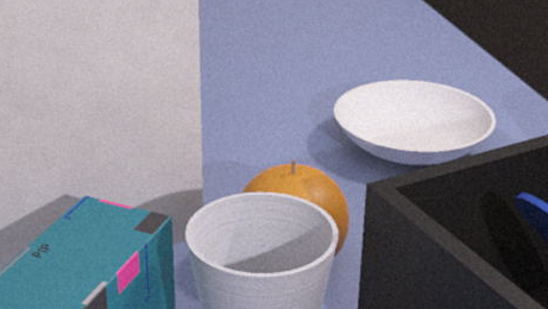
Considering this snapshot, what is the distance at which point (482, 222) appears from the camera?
1.999 ft

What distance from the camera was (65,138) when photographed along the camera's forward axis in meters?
0.648

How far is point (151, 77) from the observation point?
0.647 m

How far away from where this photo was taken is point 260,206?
1.997ft

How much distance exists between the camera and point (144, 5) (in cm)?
62.1

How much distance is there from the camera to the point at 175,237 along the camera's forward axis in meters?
0.714

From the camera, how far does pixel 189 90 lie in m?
0.660

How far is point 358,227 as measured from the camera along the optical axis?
74.0 cm

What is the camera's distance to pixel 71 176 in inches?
26.10
